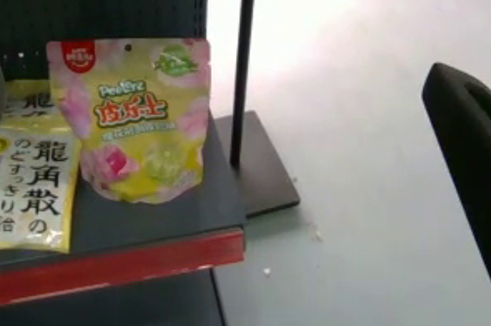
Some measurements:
I'm wondering whether the candy bags is less wide than 3 in.

no

